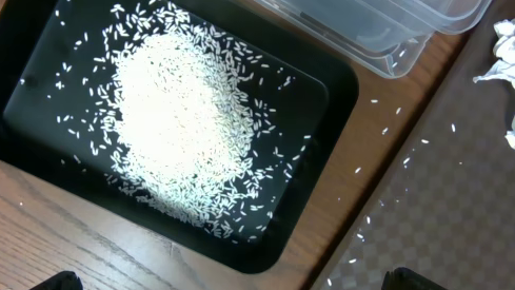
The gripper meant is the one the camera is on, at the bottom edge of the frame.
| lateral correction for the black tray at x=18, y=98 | Left |
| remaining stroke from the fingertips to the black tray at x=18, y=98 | 21.3 cm |
